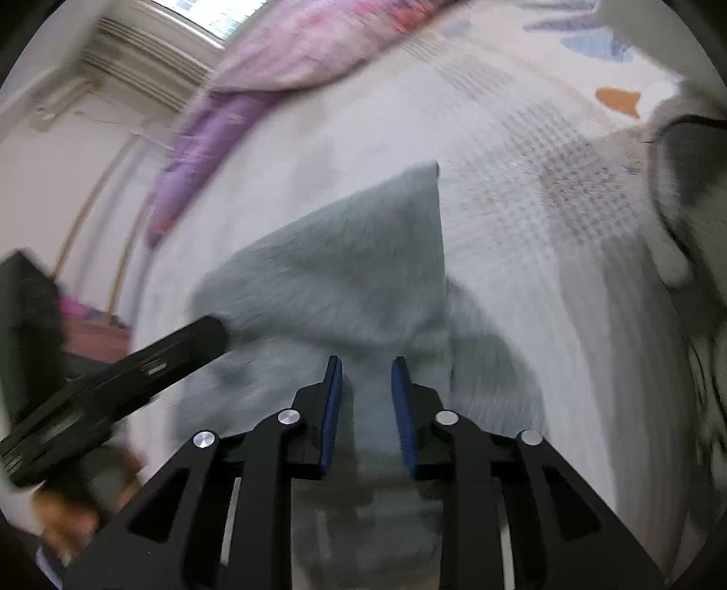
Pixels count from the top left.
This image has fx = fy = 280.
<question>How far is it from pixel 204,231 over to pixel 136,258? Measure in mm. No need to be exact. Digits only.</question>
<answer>1712</answer>
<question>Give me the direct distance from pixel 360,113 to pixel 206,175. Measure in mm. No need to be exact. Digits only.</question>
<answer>574</answer>
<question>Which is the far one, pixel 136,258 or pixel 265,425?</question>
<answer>pixel 136,258</answer>
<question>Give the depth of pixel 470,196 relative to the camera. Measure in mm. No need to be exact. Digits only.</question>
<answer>209</answer>
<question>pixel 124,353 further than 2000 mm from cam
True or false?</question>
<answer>false</answer>
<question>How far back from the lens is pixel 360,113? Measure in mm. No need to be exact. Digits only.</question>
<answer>345</answer>
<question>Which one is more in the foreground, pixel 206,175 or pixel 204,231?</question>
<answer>pixel 204,231</answer>
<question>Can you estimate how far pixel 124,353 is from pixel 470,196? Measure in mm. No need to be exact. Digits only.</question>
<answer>1674</answer>
